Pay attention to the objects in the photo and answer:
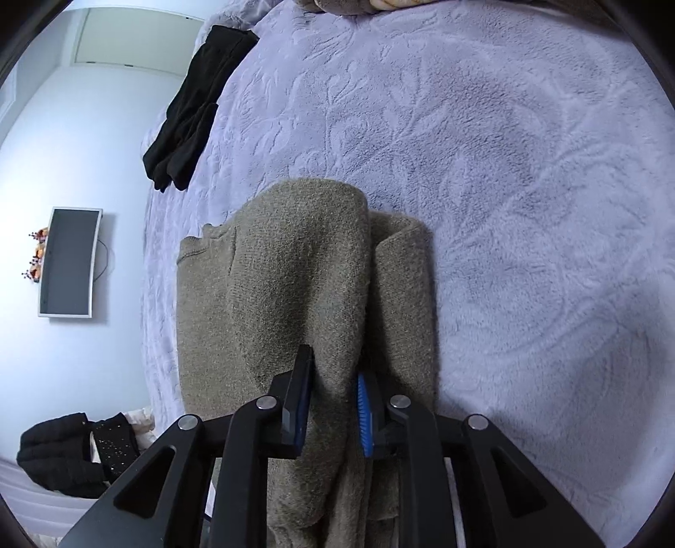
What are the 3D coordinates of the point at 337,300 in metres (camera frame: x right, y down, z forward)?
(0.002, 0.004, 0.103)

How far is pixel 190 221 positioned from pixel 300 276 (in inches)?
11.77

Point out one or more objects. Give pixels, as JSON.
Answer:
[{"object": "wall screen", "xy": [70, 261]}]

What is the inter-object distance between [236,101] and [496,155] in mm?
348

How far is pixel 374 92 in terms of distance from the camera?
0.381 ft

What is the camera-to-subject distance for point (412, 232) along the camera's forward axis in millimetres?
99

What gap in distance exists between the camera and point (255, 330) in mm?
117

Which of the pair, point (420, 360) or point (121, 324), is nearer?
point (420, 360)

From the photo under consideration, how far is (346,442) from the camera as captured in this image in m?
0.10

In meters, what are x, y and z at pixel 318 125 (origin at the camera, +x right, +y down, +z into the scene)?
(-0.009, -0.112, 0.151)

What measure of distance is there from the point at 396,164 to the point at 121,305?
1.73 meters

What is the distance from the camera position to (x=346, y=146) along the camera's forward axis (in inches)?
5.23

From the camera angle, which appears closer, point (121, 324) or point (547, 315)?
point (547, 315)

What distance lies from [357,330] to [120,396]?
1719mm

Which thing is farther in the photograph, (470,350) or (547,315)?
(470,350)

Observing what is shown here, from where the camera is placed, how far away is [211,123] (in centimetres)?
35.5

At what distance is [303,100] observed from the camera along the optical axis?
0.537 ft

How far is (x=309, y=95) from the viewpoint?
0.16 meters
